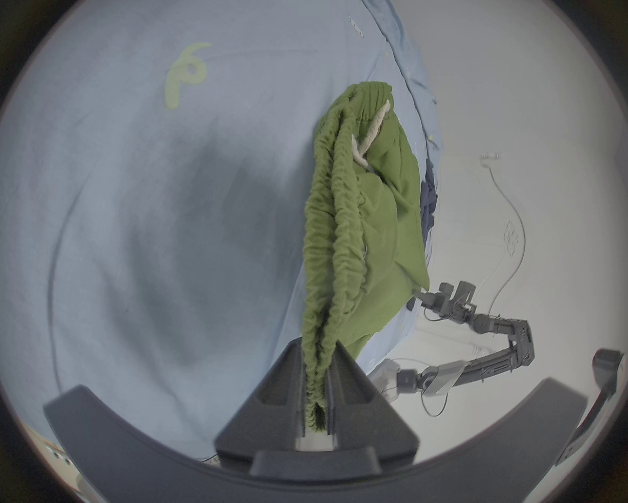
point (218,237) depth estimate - 0.086 metres
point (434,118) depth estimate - 0.554 metres
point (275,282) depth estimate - 0.120 metres
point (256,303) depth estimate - 0.109 metres
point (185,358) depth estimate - 0.073 metres
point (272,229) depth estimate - 0.112 metres
